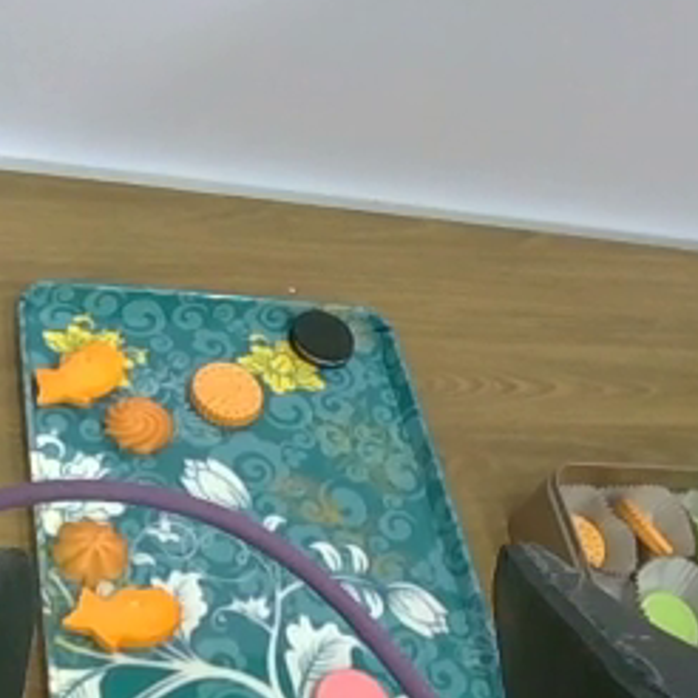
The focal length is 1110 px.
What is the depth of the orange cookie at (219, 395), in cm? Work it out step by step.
True span ≈ 4.6 cm
Opposite edges: (191, 395), (262, 395)
Span in pixels = 262 - 191 = 71 px
Distance = focal length · true span / span in pixels = 1110 · 4.6 / 71 = 71.9 cm
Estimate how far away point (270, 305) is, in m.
0.776
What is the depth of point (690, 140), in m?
0.939
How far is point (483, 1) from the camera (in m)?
0.780
